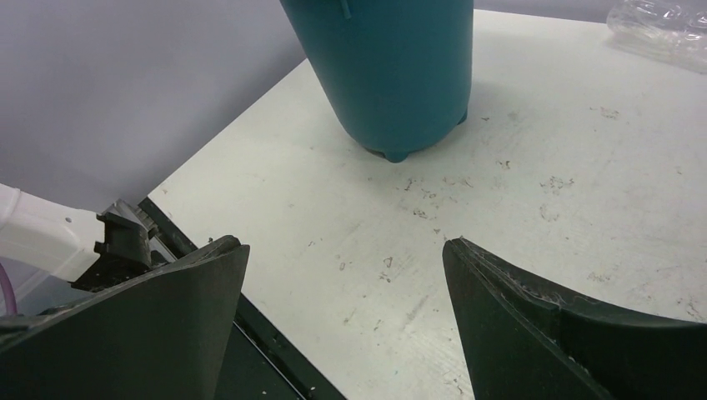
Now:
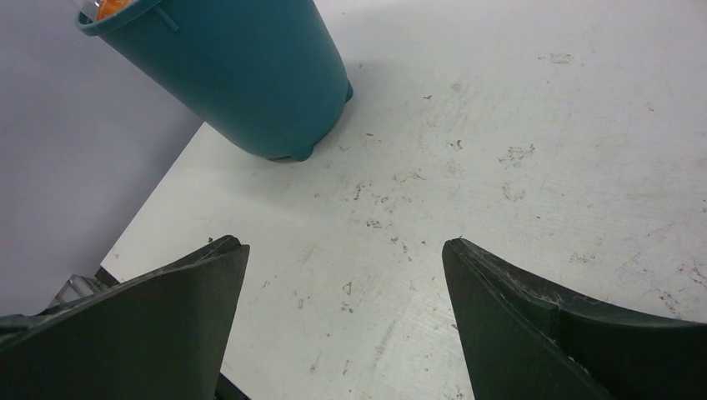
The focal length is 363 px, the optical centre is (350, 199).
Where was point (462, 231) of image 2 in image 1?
[499, 235]
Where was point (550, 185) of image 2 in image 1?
[582, 214]
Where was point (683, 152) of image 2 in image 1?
[699, 212]
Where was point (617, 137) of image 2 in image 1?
[646, 189]
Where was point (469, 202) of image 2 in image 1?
[509, 213]
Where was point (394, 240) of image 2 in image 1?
[437, 231]
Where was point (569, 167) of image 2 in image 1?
[601, 204]
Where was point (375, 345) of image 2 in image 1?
[406, 312]
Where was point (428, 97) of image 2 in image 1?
[486, 119]
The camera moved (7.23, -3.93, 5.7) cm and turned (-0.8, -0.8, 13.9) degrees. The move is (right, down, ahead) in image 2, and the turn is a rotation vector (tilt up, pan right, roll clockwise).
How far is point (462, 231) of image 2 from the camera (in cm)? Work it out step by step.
In image 1: (499, 235)
Lens distortion: small
Without the rotation = (499, 235) rotated by (0.8, 0.8, -13.9) degrees = (509, 193)
Parallax in x = 509 - 462 = 47 px
Pixels from centre = 509 - 350 = 159 px
Depth = (focal length * move right - pixels from centre * move ahead) / parallax = (363 * 7.23 - 159 * 5.7) / 47 = (2624.49 - 906.3) / 47 = 1718.19 / 47 = 36.6 cm
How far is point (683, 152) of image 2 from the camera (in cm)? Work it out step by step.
In image 1: (699, 212)
Lens distortion: small
Without the rotation = (699, 212) rotated by (0.8, 0.8, -13.9) degrees = (701, 121)
Parallax in y = 121 - 152 = -31 px
Pixels from centre = 121 - 199 = -78 px
Depth = (focal length * move down - pixels from centre * move ahead) / parallax = (363 * (-3.93) - (-78) * 5.7) / (-31) = (-1426.59 - (-444.6)) / (-31) = -981.99 / (-31) = 31.7 cm
